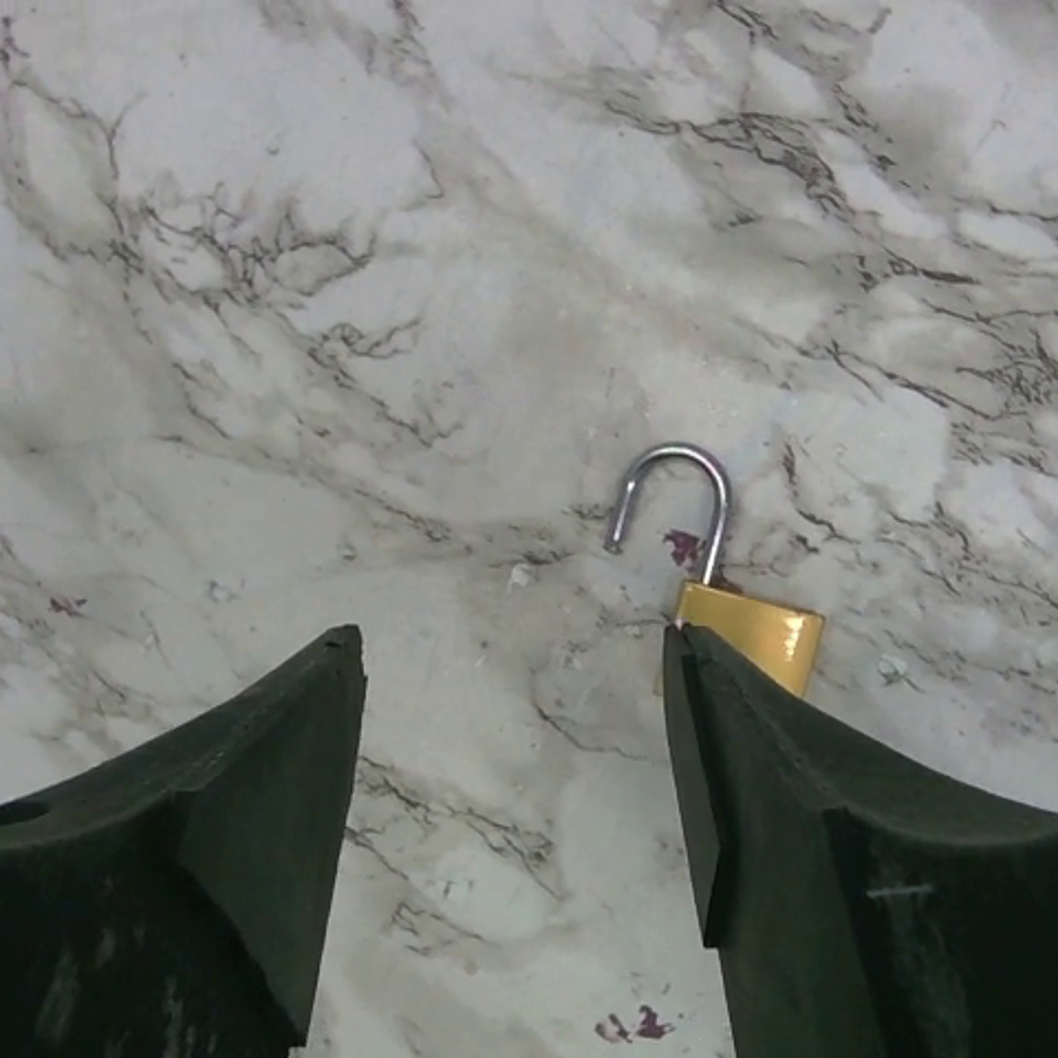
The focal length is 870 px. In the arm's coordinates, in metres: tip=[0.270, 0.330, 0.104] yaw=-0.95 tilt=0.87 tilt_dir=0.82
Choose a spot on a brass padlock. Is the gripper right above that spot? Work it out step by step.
Brass padlock: at (779, 638)
Going straight down, the gripper lands at: (613, 598)
Error right in the image ≈ 0.044 m
Error up in the image ≈ -0.008 m
Image right, in the arm's axes = (cos(yaw), sin(yaw)) = (cos(-0.95), sin(-0.95)) = (0.582, -0.813)
Image up, in the arm's axes = (-sin(yaw), cos(yaw)) = (0.813, 0.582)
Move = error right × image right + error up × image up = 0.044 × (0.582, -0.813) + (-0.008) × (0.813, 0.582) = (0.019, -0.040) m
Goal = tip + move = (0.270, 0.330) + (0.019, -0.040) = (0.289, 0.290) m
Distance to move = √(0.019² + (-0.040)²) = 0.044 m
Lined up (within 0.02 m)? 0.044 ≥ 0.02, so no
